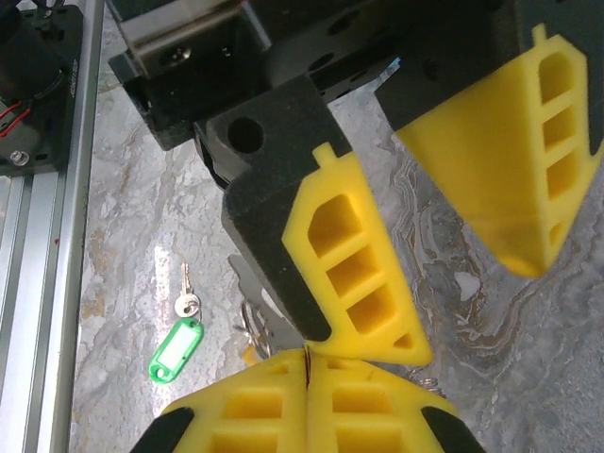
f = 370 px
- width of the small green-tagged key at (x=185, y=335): 2 centimetres
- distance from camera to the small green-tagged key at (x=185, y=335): 26 centimetres
